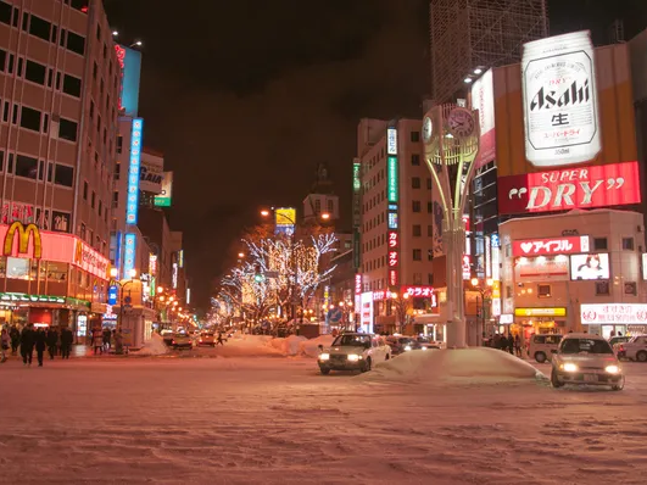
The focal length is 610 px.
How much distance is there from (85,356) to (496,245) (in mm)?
43908

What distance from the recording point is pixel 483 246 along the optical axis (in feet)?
232

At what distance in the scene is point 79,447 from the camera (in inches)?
326

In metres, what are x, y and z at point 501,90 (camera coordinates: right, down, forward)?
(20.46, -17.45, 70.14)

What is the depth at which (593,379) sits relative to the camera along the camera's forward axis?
55.7ft

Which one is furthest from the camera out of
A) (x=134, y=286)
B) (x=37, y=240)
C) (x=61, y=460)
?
(x=134, y=286)

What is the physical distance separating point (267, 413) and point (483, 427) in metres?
4.07

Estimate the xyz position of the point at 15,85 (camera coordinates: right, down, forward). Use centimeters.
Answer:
(-2113, -1073, 4106)

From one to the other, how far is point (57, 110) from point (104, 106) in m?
10.1

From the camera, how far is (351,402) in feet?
44.8

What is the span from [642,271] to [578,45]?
26349 millimetres

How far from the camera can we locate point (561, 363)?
17460 mm

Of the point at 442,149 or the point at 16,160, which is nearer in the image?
the point at 442,149

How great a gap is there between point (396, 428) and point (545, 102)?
6430 cm

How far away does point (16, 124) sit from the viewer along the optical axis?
41.0m

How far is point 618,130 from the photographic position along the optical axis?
6310 centimetres

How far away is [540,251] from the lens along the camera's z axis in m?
58.8

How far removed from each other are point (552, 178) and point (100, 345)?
4855cm

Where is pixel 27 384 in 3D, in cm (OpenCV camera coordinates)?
(-866, 416, 1754)

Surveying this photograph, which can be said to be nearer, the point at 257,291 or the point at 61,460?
the point at 61,460

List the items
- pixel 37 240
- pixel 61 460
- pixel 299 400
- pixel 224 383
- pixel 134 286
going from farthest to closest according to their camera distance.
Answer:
pixel 134 286 → pixel 37 240 → pixel 224 383 → pixel 299 400 → pixel 61 460

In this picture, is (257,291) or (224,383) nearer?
(224,383)

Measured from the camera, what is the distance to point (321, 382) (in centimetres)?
1958
